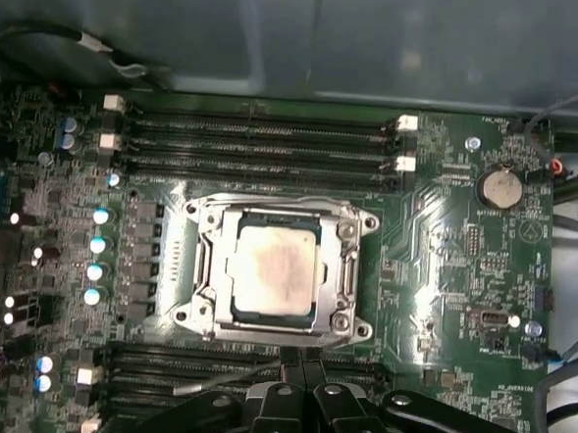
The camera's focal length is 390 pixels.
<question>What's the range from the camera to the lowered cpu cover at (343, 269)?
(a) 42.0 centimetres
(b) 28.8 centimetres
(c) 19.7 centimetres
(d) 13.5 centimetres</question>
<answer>c</answer>
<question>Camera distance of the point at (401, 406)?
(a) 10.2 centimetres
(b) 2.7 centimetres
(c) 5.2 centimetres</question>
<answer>a</answer>
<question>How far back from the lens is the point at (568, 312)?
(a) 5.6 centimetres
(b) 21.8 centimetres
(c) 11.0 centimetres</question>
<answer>b</answer>
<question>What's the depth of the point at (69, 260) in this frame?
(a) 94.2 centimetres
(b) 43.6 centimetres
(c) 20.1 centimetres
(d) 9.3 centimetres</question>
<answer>c</answer>
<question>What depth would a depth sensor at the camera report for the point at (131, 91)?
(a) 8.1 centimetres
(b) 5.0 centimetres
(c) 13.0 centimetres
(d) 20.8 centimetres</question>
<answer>d</answer>
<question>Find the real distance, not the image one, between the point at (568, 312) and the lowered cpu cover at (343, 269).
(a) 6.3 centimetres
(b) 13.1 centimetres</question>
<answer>b</answer>
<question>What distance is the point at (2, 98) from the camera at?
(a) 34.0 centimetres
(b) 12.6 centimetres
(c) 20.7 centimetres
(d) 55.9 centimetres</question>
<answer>c</answer>
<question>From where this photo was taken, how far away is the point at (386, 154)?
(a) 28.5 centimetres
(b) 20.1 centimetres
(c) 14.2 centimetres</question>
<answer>b</answer>
